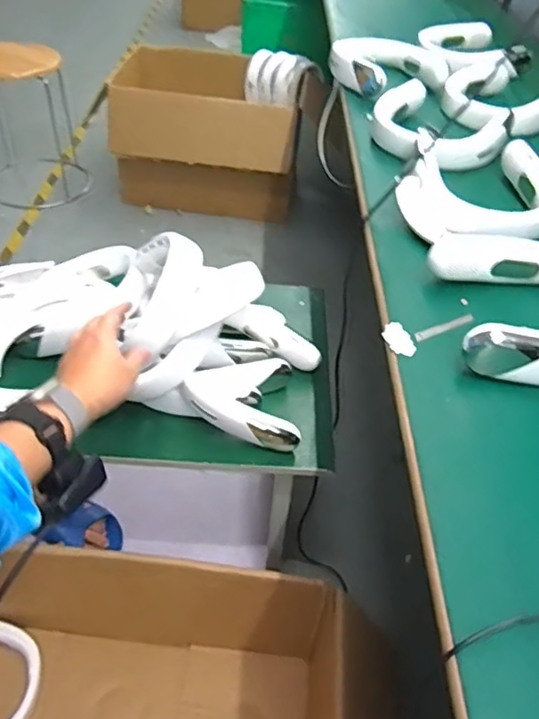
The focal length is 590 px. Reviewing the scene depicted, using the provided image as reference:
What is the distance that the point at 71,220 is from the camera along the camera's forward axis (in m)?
2.194

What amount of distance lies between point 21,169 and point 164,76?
661mm

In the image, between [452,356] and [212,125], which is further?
[212,125]

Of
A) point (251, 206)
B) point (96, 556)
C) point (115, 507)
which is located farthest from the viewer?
point (251, 206)

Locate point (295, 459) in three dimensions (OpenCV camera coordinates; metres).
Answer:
(0.036, 0.136, 0.798)

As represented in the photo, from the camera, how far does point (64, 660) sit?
3.519 feet

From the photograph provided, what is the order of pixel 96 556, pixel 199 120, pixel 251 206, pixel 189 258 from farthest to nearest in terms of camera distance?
pixel 251 206
pixel 199 120
pixel 96 556
pixel 189 258

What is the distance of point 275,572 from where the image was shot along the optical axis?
3.036ft

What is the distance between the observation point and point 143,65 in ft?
7.165

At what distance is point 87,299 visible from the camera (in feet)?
3.021

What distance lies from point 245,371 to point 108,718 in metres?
0.662

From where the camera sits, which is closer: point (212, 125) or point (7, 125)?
point (212, 125)

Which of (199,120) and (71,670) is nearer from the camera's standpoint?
(71,670)

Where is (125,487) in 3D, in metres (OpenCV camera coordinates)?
(-0.288, 0.257, 1.195)

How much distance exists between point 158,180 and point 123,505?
134.1cm

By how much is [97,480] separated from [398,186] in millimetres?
504

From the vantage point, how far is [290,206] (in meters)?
2.321

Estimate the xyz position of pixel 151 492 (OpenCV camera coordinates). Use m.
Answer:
(-0.238, 0.269, 1.201)

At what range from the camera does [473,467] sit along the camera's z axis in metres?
0.525

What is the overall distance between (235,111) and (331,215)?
53.8cm

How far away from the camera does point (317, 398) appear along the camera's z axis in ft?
2.891

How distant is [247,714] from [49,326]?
29.55 inches

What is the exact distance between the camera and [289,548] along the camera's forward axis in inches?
48.26
